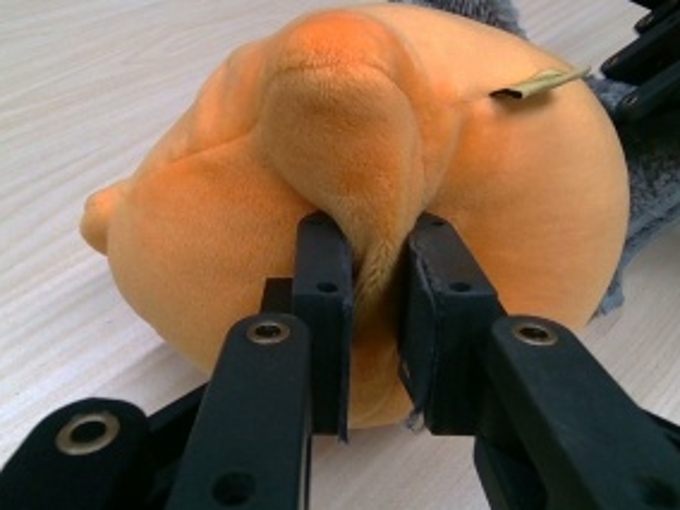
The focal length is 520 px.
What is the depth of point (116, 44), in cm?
30.3
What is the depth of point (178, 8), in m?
0.336
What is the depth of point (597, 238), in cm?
11.3
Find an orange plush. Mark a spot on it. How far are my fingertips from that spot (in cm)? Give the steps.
Where the fingertips would meet: pixel (370, 262), depth: about 11.4 cm
Orange plush: pixel (345, 123), depth: about 8.6 cm
Forward = object depth - fingertip depth = 8.6 - 11.4 = -2.8 cm
Right of the fingertips: about -0.6 cm
Down from the fingertips: about -2.5 cm
Straight-line distance = sqrt(forward^2 + right^2 + down^2) = sqrt((-2.8)^2 + (-0.6)^2 + (-2.5)^2) = 3.8 cm
